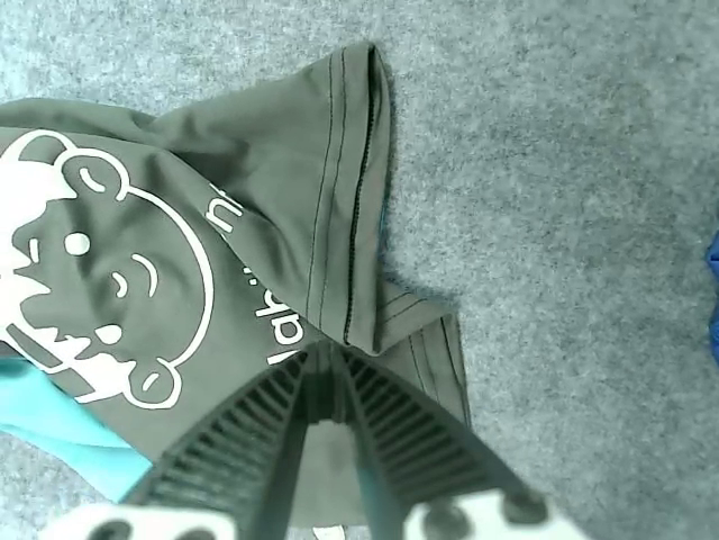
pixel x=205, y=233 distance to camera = 23.1 cm.
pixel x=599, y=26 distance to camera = 23.4 cm.
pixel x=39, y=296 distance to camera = 21.5 cm.
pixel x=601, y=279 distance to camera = 24.7 cm.
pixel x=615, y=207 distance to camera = 24.2 cm.
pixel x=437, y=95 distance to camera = 24.2 cm.
